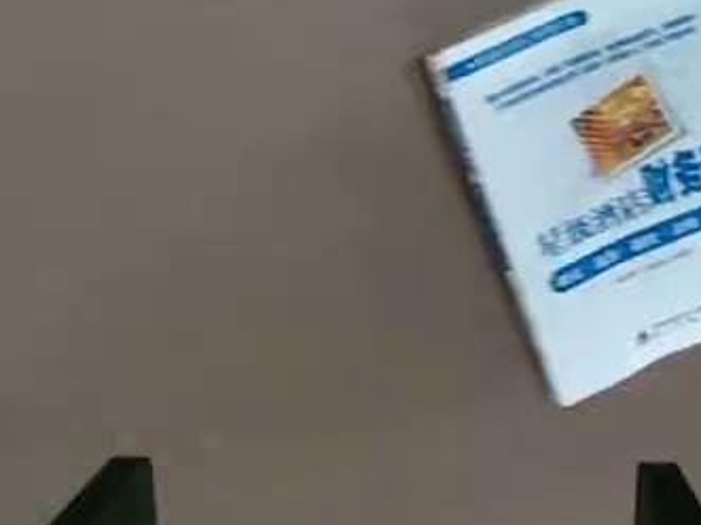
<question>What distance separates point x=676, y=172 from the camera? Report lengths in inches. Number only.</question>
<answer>19.1</answer>
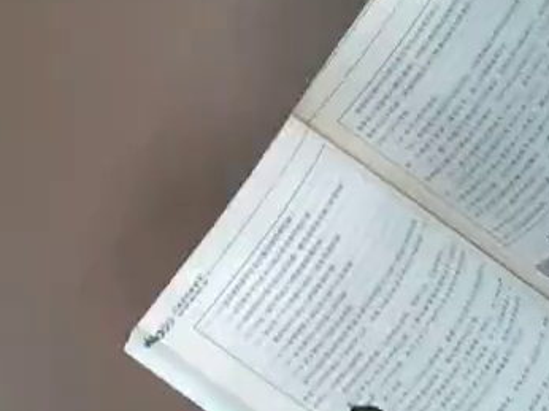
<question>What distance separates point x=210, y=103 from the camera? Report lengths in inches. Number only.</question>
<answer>13.8</answer>
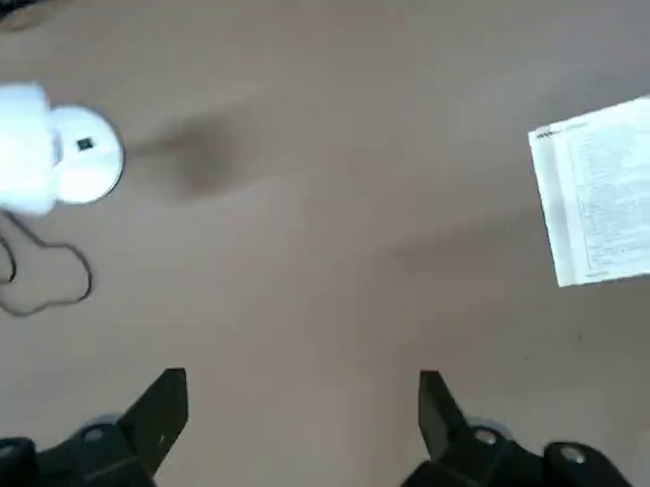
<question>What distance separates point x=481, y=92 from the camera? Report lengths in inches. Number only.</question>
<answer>22.1</answer>
